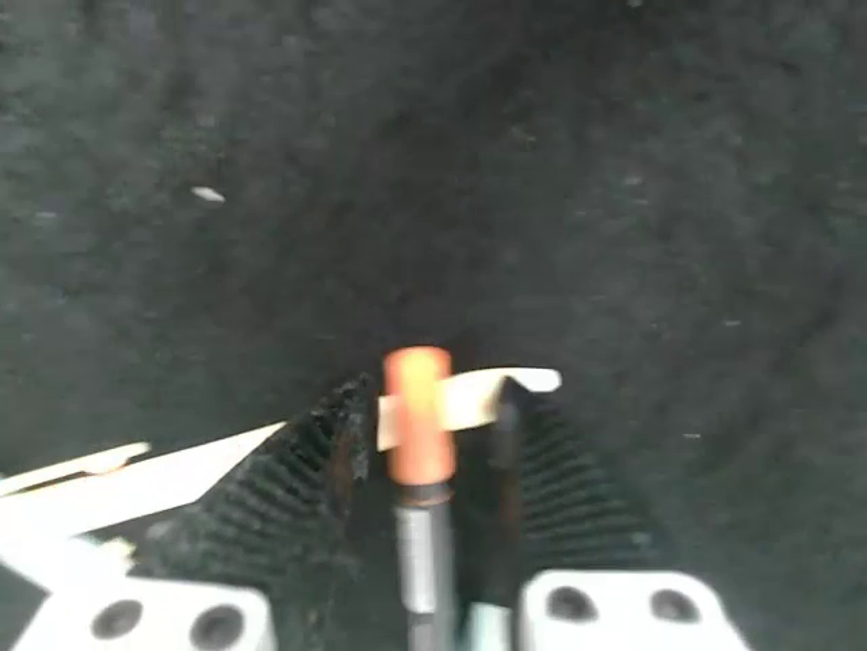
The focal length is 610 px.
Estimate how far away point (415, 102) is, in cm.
11.3
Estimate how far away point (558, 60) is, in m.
0.112
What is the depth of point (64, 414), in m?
0.131
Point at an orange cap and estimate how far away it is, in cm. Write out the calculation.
Position in the image: (423, 455)
Edges: (417, 347), (423, 484)
Span in the image = sqrt((423 - 417)**2 + (484 - 347)**2) = 137 px
True span ~ 2.8 cm
Depth = focal length * true span / span in the image = 610 * 2.8 / 137 = 12.5 cm
